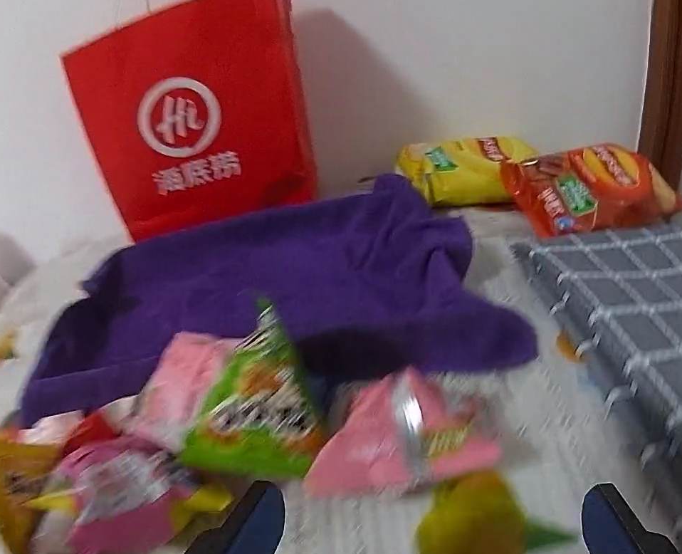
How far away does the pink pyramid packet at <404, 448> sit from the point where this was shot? approx. 167 mm
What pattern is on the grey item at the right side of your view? A grid of white lines
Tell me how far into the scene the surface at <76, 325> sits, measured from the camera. approx. 342 mm
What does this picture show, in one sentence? It shows assorted snack packets around a purple cloth, with a red paper bag standing against a pale wall.
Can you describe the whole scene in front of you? A purple cloth is spread over a light-coloured surface, with a red paper bag standing behind it and yellow and red snack bags lying at the back right. Several small, colourful snack packets, including green and pink ones, are in the foreground between the dark tips of my gripper. A grey item with white lines is on the right.
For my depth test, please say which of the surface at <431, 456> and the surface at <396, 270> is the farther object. the surface at <396, 270>
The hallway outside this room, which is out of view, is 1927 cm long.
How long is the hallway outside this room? 1927 cm
